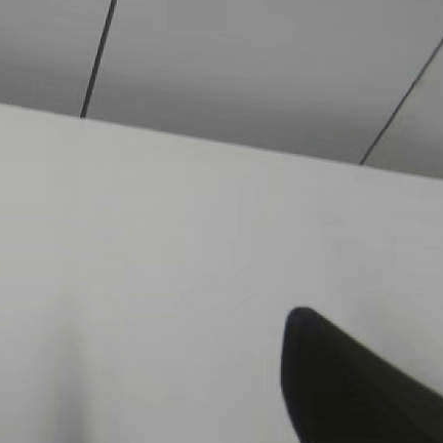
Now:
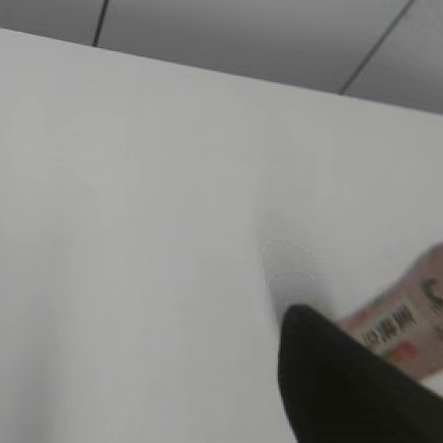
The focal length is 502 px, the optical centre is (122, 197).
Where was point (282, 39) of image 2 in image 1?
[192, 38]
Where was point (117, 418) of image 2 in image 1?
out of view
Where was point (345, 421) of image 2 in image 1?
on the gripper
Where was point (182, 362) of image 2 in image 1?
out of view
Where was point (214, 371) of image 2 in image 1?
out of view
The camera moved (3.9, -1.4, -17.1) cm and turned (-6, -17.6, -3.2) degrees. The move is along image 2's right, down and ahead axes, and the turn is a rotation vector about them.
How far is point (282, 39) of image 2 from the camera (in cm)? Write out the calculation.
Same point in image 1: (192, 38)
Lens distortion: small
Without the rotation = (192, 38) rotated by (6, 17.6, 3.2) degrees = (381, -33)
Parallax in x = 381 - 282 = 99 px
Pixels from centre = 381 - 122 = 259 px
Depth = (focal length · move right - pixels from centre · move ahead) / parallax = (502 · 3.9 - 259 · (-17.1)) / 99 = (1957.8 - (-4428.9)) / 99 = 6386.7 / 99 = 64.5 cm
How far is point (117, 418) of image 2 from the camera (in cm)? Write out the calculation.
Same point in image 1: out of view, so can't triangulate
Depth ≈ 30.5 cm
